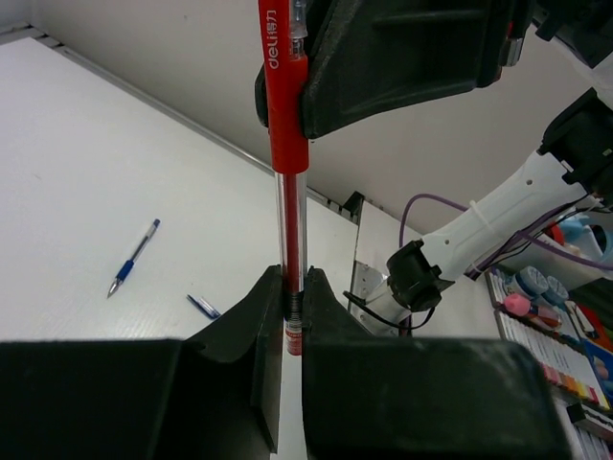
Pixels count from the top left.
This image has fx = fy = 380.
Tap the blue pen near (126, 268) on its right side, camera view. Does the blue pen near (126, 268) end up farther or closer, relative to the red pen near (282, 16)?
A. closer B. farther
B
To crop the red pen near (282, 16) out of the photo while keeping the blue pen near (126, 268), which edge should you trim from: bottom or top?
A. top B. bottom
A
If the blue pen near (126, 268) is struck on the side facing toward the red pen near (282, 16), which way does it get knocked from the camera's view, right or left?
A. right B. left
B
